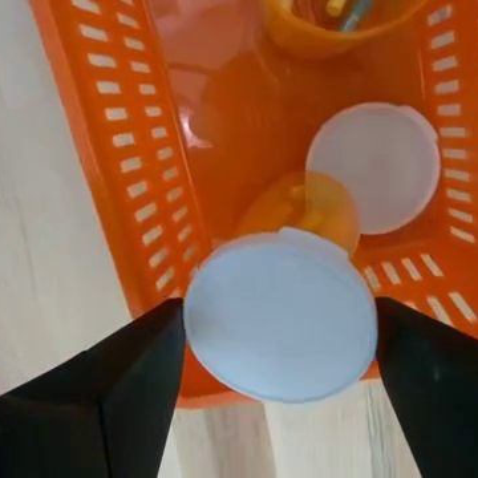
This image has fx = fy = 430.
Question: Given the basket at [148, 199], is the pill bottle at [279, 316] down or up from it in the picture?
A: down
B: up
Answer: A

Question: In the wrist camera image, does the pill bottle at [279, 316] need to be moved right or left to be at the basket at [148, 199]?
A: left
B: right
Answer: A

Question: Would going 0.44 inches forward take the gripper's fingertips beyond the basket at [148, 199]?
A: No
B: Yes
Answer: A

